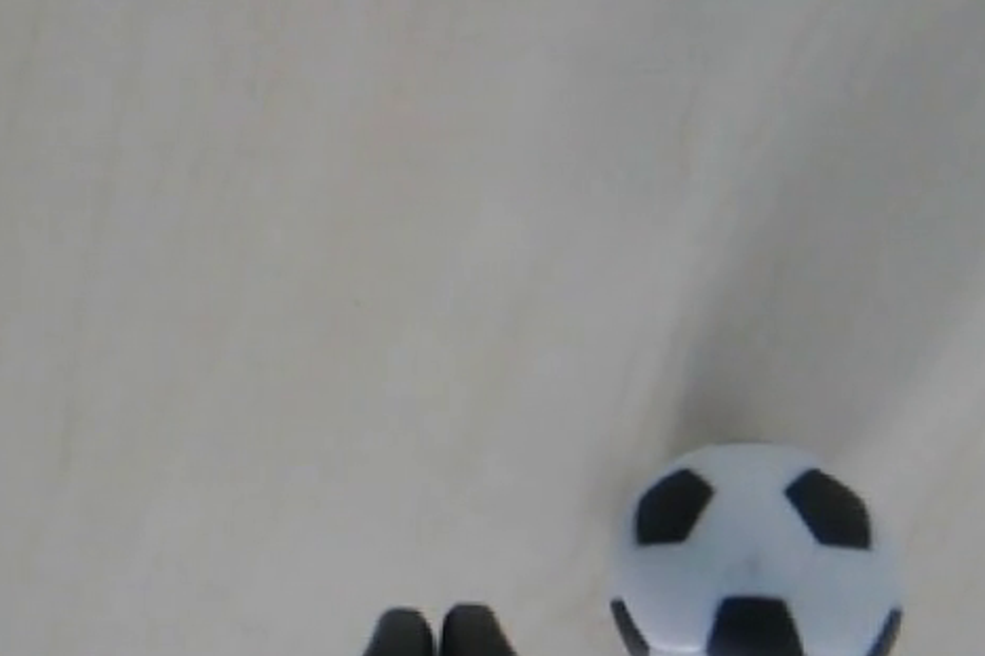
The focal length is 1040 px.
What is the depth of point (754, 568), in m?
0.112
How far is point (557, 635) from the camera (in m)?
0.152
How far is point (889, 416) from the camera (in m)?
0.143
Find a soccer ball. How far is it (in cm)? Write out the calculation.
Pixel: (756, 587)
Edges: (610, 585), (901, 585)
Apparent size = 901 - 610 = 291 px
Physical size ~ 3.2 cm
Depth = focal length * physical size / apparent size = 1040 * 3.2 / 291 = 11.4 cm
